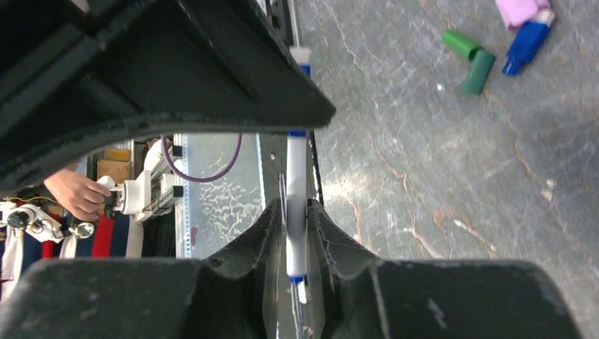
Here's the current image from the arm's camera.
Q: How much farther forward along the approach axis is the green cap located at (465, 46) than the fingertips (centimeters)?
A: Approx. 13.2 centimetres
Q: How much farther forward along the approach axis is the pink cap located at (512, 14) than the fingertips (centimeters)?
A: Approx. 12.1 centimetres
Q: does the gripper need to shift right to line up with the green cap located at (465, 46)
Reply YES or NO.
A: YES
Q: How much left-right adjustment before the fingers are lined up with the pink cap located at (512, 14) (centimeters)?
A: Right 14.1 centimetres
